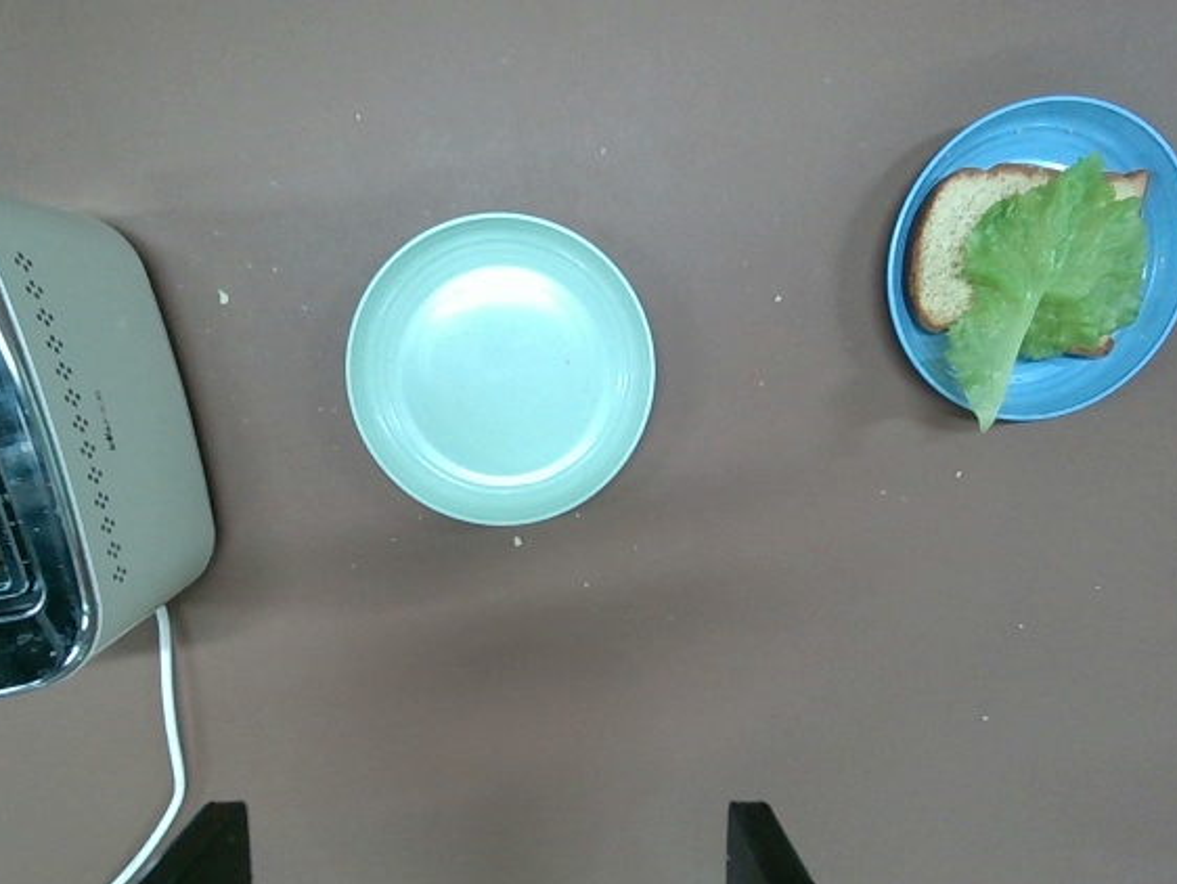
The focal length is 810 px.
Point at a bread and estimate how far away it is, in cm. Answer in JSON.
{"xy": [958, 204], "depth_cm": 50.5}
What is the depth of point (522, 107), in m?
0.507
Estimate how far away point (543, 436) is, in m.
0.547
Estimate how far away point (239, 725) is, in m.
0.599
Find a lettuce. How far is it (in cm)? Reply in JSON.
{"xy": [1054, 256], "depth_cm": 48.5}
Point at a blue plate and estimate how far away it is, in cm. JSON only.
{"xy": [1041, 130], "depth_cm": 50.9}
